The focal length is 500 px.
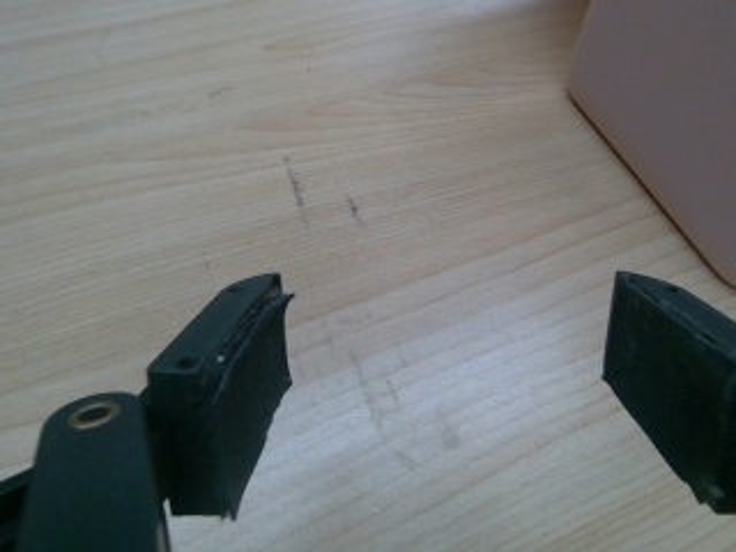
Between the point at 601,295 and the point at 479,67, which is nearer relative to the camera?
the point at 601,295

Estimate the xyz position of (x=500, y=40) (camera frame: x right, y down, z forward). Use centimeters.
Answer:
(7.3, -13.0, 27.1)

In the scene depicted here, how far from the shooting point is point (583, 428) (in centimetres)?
16.8

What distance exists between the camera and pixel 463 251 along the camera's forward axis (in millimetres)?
204

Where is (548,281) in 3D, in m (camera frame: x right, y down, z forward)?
(0.072, 0.002, 0.196)

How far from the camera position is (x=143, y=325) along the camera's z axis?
7.47 inches

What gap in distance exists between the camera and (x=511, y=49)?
0.876ft

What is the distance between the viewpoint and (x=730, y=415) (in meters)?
0.066

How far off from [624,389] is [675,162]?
14.6cm

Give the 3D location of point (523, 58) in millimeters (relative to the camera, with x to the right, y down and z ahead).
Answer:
(84, -117, 263)

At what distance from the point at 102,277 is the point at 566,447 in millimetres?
184

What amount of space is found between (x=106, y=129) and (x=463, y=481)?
0.718ft

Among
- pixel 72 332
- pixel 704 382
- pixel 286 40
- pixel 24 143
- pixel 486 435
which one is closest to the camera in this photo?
pixel 704 382

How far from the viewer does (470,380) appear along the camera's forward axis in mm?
177

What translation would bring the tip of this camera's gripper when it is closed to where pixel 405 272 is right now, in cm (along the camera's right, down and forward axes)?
(-0.1, -0.9, 8.6)

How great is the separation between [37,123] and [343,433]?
20.6cm

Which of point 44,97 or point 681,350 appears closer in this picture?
point 681,350

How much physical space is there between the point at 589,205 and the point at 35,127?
0.842 feet

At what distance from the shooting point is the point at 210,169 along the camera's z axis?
0.744 feet

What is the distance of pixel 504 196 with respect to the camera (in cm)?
21.7

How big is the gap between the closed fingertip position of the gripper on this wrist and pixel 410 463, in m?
0.074

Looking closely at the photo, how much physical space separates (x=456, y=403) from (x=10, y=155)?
223 millimetres

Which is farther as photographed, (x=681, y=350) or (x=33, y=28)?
(x=33, y=28)

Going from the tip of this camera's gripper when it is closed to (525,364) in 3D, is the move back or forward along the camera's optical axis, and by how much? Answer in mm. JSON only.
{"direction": "forward", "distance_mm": 66}

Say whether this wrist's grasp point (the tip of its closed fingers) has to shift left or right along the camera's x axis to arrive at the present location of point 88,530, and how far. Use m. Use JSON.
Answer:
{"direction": "left", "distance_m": 0.043}

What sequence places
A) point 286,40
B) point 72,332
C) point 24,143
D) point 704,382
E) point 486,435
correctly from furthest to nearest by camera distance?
point 286,40, point 24,143, point 72,332, point 486,435, point 704,382

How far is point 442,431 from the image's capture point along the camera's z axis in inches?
6.63
